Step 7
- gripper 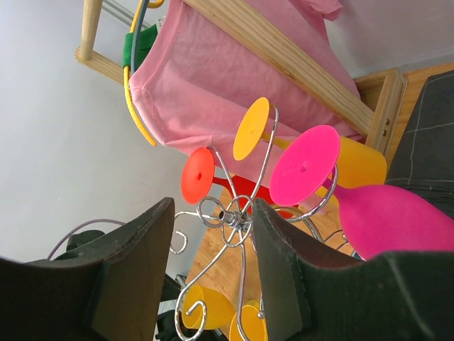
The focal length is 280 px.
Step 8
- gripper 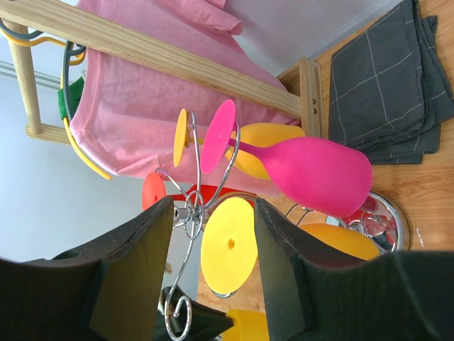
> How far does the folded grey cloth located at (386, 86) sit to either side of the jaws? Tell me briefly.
Estimate: 275 mm to the right.
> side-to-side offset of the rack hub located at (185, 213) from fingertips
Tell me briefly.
It's 38 mm to the left.
